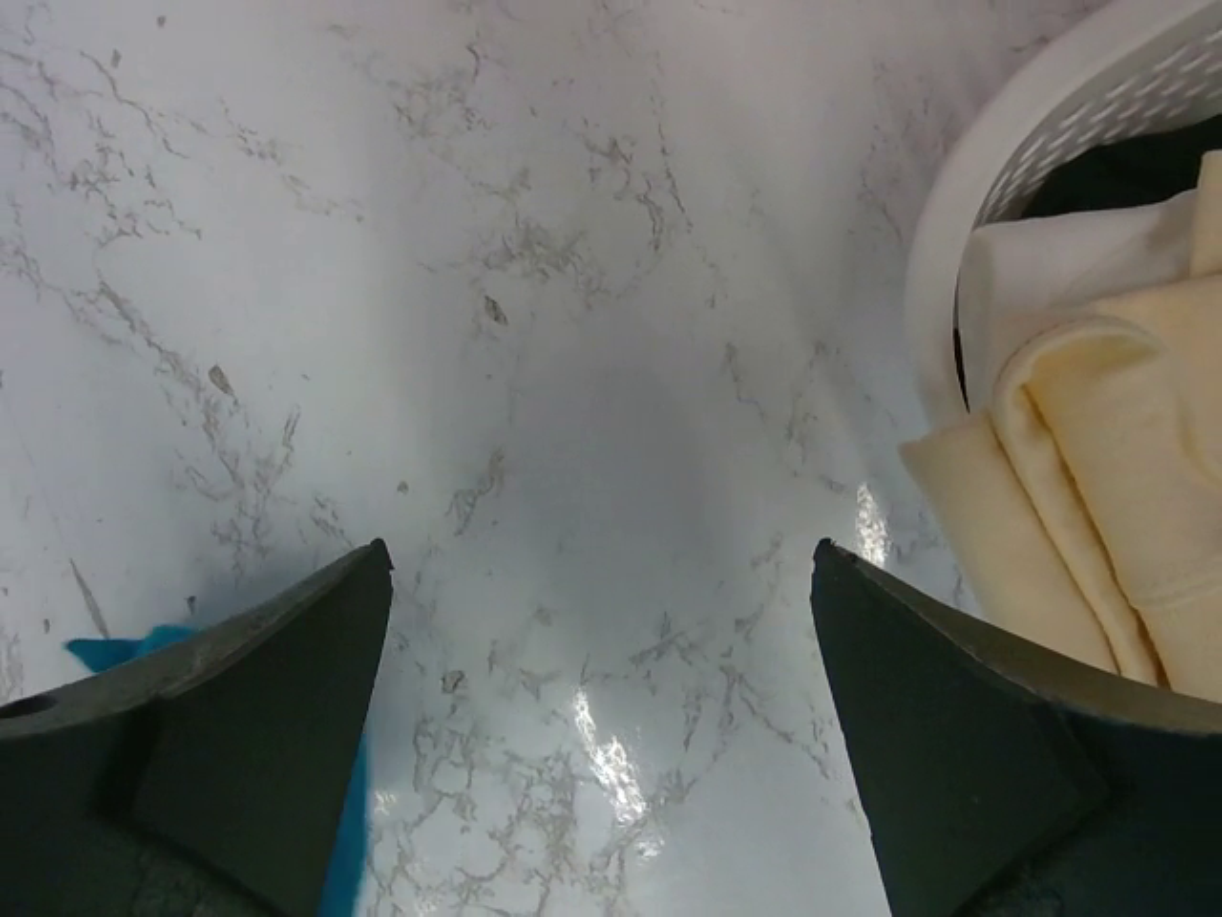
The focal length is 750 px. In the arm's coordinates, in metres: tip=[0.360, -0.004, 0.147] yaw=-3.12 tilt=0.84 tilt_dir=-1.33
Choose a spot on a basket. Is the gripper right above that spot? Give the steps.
Basket: pixel (1135, 71)
Where the gripper would land: (685, 498)
Error right in the picture ≈ 0.114 m
Error up in the picture ≈ 0.108 m
Picture right, in the arm's axes = (cos(yaw), sin(yaw)) = (cos(-3.12), sin(-3.12)) = (-1.000, -0.022)
Picture up, in the arm's axes = (-sin(yaw), cos(yaw)) = (0.022, -1.000)
Move = error right * picture right + error up * picture up = 0.114 * (-1.000, -0.022) + 0.108 * (0.022, -1.000) = (-0.112, -0.111) m
Target = tip + move = (0.360, -0.004) + (-0.112, -0.111) = (0.248, -0.115) m
Length of the move = sqrt((-0.112)^2 + (-0.111)^2) = 0.158 m
Lined up (within 0.02 m)? 0.158 >= 0.02, so no
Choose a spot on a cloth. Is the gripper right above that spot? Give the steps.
Cloth: pixel (354, 849)
Where the gripper would land: (685, 498)
Error right in the picture ≈ -0.147 m
Error up in the picture ≈ -0.157 m
Picture right, in the arm's axes = (cos(yaw), sin(yaw)) = (cos(-3.12), sin(-3.12)) = (-1.000, -0.022)
Picture up, in the arm's axes = (-sin(yaw), cos(yaw)) = (0.022, -1.000)
Move = error right * picture right + error up * picture up = -0.147 * (-1.000, -0.022) + (-0.157) * (0.022, -1.000) = (0.144, 0.160) m
Target = tip + move = (0.360, -0.004) + (0.144, 0.160) = (0.504, 0.156) m
Length of the move = sqrt(0.144^2 + 0.160^2) = 0.215 m
Lined up (within 0.02 m)? 0.215 >= 0.02, so no
